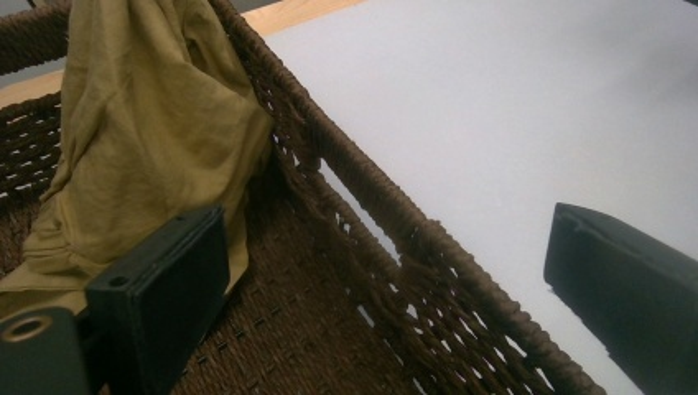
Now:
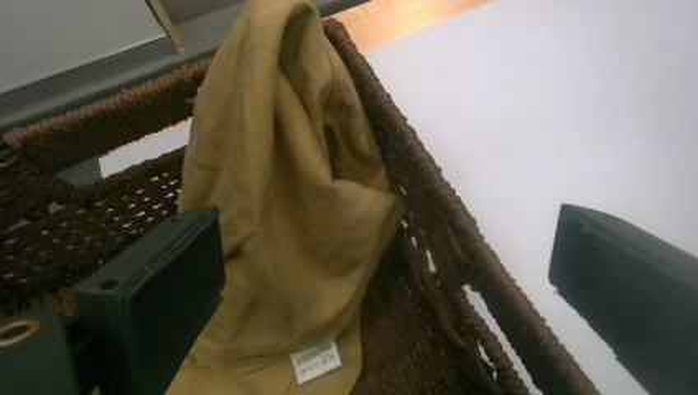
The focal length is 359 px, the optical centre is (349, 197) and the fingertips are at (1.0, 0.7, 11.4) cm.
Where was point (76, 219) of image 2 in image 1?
out of view
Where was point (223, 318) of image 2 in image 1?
[98, 201]
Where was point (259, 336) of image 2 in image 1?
[137, 222]
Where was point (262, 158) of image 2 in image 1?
[118, 29]
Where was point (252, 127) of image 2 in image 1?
[106, 3]
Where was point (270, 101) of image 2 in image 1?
out of view
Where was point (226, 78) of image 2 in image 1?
out of view
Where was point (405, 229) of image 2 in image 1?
[277, 143]
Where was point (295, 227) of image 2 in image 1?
[163, 111]
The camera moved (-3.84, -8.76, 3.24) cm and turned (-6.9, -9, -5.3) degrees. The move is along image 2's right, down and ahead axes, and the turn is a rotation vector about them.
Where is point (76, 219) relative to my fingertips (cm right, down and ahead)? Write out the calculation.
Same point in image 1: out of view, so can't triangulate
Estimated depth: about 22.2 cm
Right of the camera: about -17.1 cm
Down from the camera: about 1.4 cm
Offset = (right, down, depth) - fingertips = (-17.1, 1.4, 22.2) - (1.0, 0.7, 11.4) = (-18.1, 0.7, 10.8) cm
Between the fingers? no
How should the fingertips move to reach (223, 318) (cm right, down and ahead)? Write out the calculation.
Same point in image 1: (98, 201)
Lens distortion: small
With the camera's turn undone = (98, 201) rotated by (6.9, 9, 5.3) degrees = (175, 140)
Disparity in y = 140 - 318 = -178 px
Pixels from centre = 140 - 197 = -57 px
Depth = (focal length * move down - pixels from centre * move ahead) / disparity = (359 * (-8.76) - (-57) * 3.24) / (-178) = (-3144.84 - (-184.68)) / (-178) = -2960.16 / (-178) = 16.6 cm
Right of the camera = (x - centre x) * depth / focal length = (223 - 349) * 16.6 / 359 = -5.8 cm
Down from the camera = (y - centre y) * depth / focal length = (318 - 197) * 16.6 / 359 = 5.6 cm
Offset = (right, down, depth) - fingertips = (-5.8, 5.6, 16.6) - (1.0, 0.7, 11.4) = (-6.8, 4.9, 5.2) cm
Between the fingers? no
